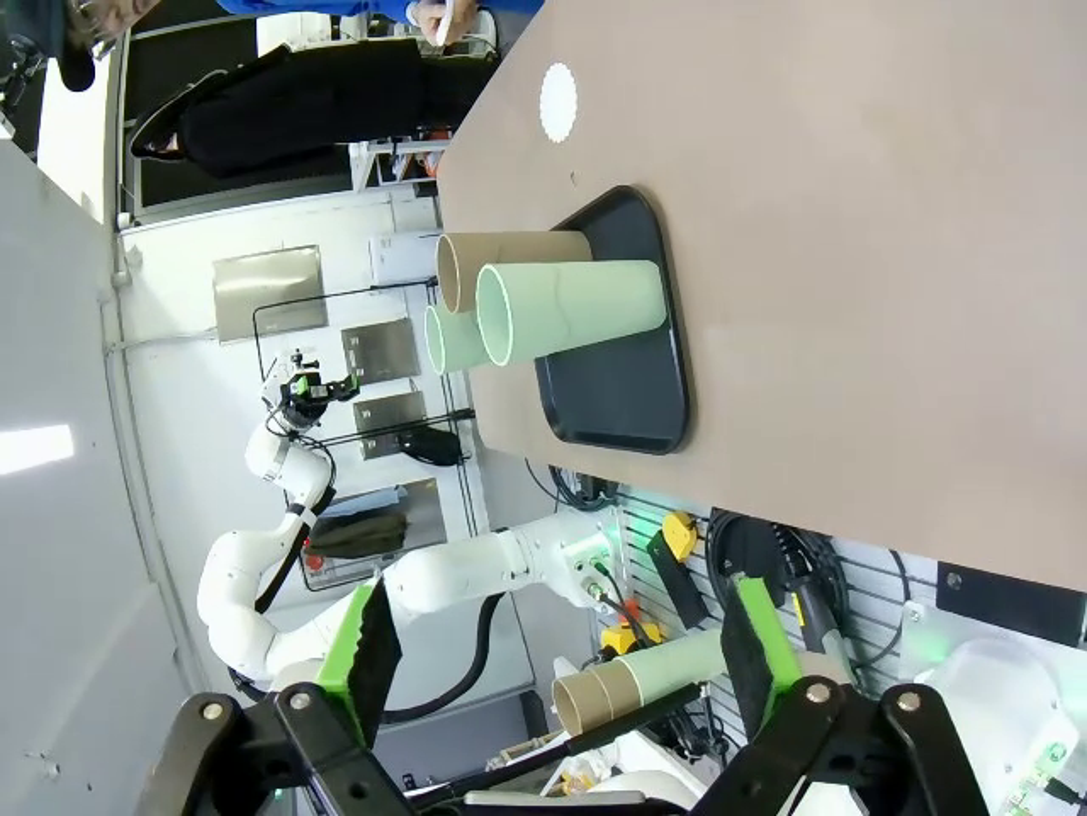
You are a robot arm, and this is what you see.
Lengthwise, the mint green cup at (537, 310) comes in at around 0.171 m.
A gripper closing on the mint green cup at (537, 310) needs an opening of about 0.073 m.
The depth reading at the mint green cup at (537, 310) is 0.487 m.
